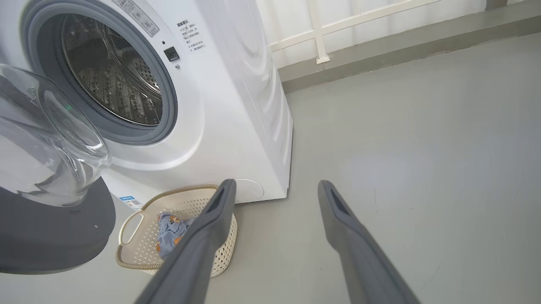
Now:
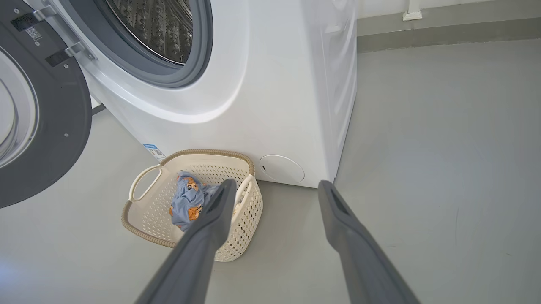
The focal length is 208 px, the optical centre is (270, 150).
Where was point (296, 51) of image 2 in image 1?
[235, 106]
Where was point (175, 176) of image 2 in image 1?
[156, 218]
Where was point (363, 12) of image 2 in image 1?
[288, 61]
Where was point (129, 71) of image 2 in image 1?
[109, 136]
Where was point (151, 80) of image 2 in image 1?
[129, 140]
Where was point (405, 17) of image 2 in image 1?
[317, 62]
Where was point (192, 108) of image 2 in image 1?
[165, 156]
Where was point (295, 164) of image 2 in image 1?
[255, 183]
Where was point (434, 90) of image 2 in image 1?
[346, 111]
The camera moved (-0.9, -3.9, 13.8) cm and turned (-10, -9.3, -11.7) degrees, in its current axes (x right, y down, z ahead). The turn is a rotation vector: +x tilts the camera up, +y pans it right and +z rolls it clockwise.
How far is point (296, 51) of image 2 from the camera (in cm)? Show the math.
Match in image 1: (235, 106)
Lens distortion: small
With the camera's turn undone = (235, 106) rotated by (10, 9.3, 11.7) degrees = (282, 64)
Disparity in x = 282 - 296 = -14 px
Pixels from centre = 282 - 270 = 12 px
Depth = (focal length × move right - pixels from centre × move ahead) / disparity = (208 × (-0.9) - 12 × 13.8) / (-14) = (-187.2 - 165.6) / (-14) = -352.8 / (-14) = 25.2 cm
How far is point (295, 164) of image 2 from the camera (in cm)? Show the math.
Match in image 1: (255, 183)
Lens distortion: small
With the camera's turn undone = (255, 183) rotated by (10, 9.3, 11.7) degrees = (286, 146)
Disparity in y = 146 - 164 = -18 px
Pixels from centre = 146 - 150 = -4 px
Depth = (focal length × move down - pixels from centre × move ahead) / disparity = (208 × (-3.9) - (-4) × 13.8) / (-18) = (-811.2 - (-55.2)) / (-18) = -756 / (-18) = 42.0 cm
